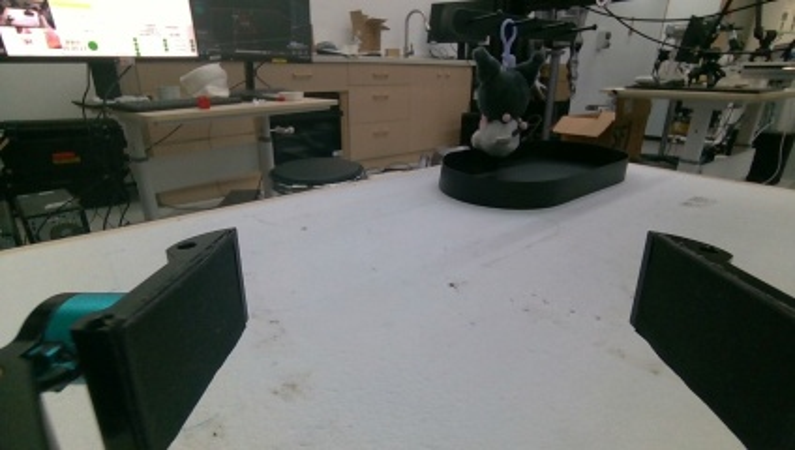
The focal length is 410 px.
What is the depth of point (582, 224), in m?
0.382
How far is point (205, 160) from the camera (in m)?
1.819
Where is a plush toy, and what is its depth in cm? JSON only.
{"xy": [507, 83], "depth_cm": 48.5}
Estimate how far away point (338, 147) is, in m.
2.898
